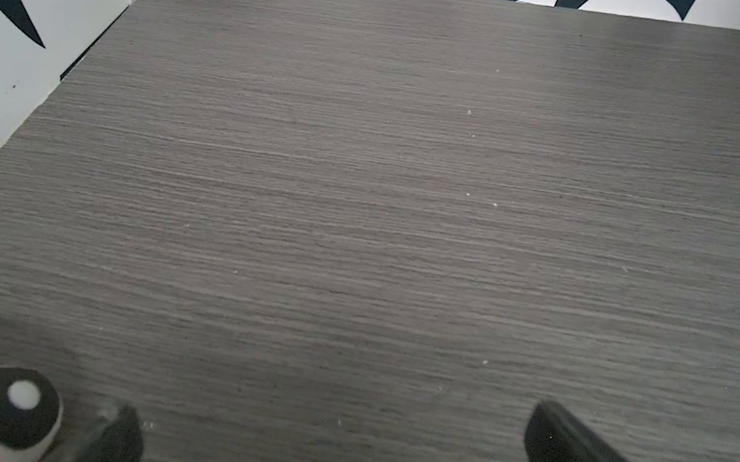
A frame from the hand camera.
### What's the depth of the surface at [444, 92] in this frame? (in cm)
30.0 centimeters

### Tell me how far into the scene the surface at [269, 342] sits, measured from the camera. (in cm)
17.5 centimeters

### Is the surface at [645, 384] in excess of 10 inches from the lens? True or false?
False

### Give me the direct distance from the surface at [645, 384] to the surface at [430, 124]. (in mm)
170 millimeters

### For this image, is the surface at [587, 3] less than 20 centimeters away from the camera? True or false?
False

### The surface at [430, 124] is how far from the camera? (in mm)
276 millimeters

